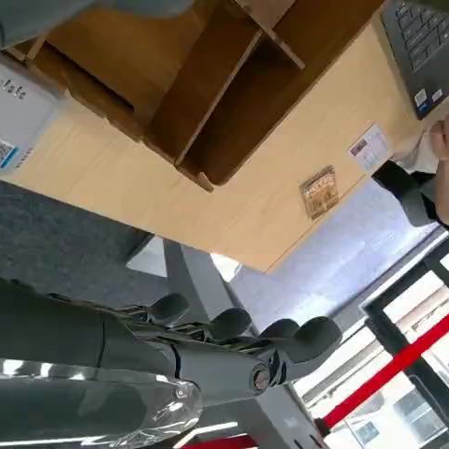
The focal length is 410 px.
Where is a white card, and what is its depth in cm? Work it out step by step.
Location: (369, 152)
Endpoints: (358, 163), (384, 137)
Span in pixels = sqrt((384 - 358)^2 + (163 - 137)^2) = 37 px
Physical span ≈ 5.1 cm
Depth = focal length * physical span / span in pixels = 410 * 5.1 / 37 = 56.5 cm
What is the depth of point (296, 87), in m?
0.26
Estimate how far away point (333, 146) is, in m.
0.54
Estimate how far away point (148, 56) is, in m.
0.27
